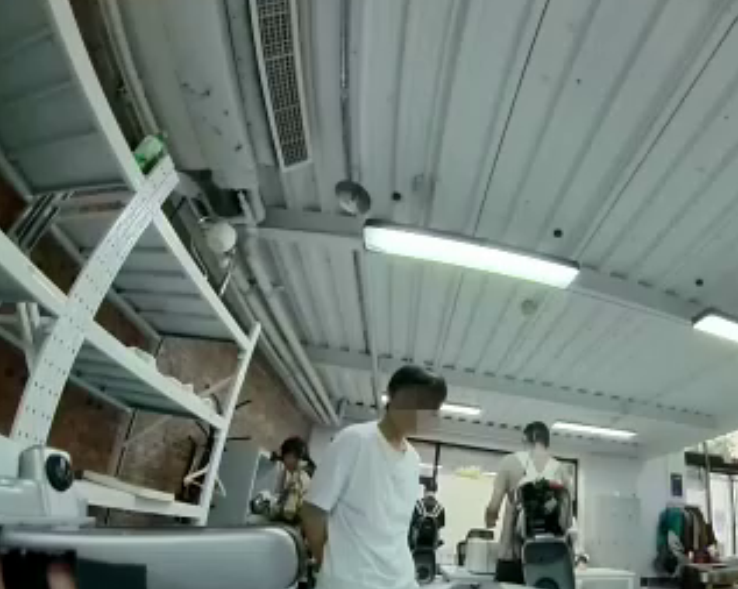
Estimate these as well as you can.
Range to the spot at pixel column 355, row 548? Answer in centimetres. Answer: 94.6 centimetres.
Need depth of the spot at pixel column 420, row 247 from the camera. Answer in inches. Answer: 80.2 inches.
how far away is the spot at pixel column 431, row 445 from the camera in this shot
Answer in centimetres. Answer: 501.1 centimetres.
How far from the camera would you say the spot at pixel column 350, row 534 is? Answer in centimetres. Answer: 97.2 centimetres.
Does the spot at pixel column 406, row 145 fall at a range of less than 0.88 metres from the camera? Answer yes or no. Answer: No.
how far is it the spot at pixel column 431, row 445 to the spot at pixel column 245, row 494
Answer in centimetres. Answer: 347.3 centimetres.
